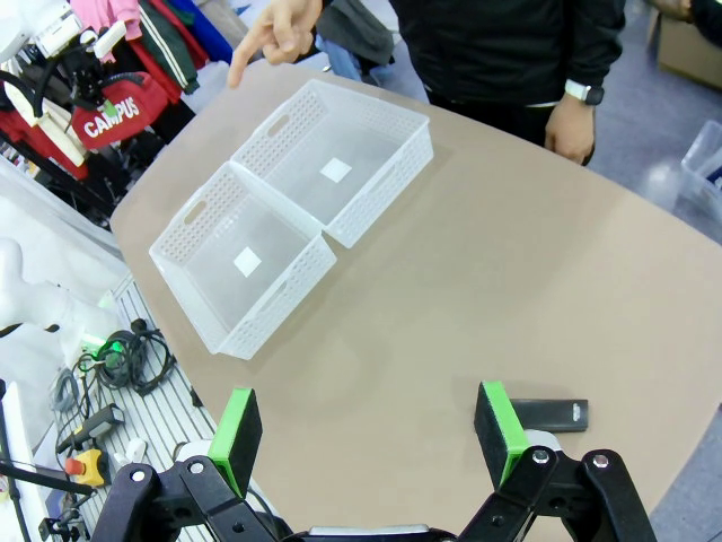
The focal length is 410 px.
### What's the length of the vector from the surface at (587, 130) to the surface at (126, 62)? A rough figure will do. Answer in a sentence.
The distance is about 1.9m.

### What's the length of the vector from the surface at (35, 194) to the surface at (593, 160)? A rough figure will do. Answer in a sentence.
The distance is about 2.7m.

### What's the length of the vector from the surface at (33, 277) to the surface at (261, 387)? A rough figure will do. Answer in a sentence.
The distance is about 1.8m.

### Is the surface at (587, 130) farther from the camera than the surface at (33, 277)?
no

### The surface at (126, 62) or the surface at (261, 387): which one is nearer the camera? Answer in a sentence.
That's the surface at (261, 387).

### The surface at (593, 160) vs the surface at (349, 247), which is nearer the lens? Answer in a sentence.
The surface at (349, 247) is in front.

